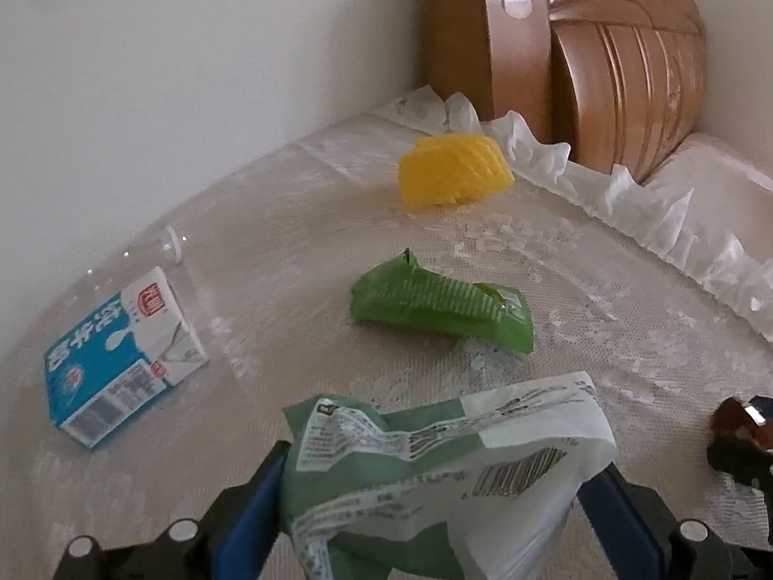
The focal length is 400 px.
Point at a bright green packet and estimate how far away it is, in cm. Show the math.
Position in the image: (398, 290)
Edges: (357, 280), (529, 313)
Span in pixels = √((529 − 357)² + (313 − 280)²) = 175 px
Actual span ≈ 10.4 cm
Depth = focal length × actual span / span in pixels = 400 × 10.4 / 175 = 23.8 cm
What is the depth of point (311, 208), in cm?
29.5
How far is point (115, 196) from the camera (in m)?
0.246
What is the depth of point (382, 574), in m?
0.094
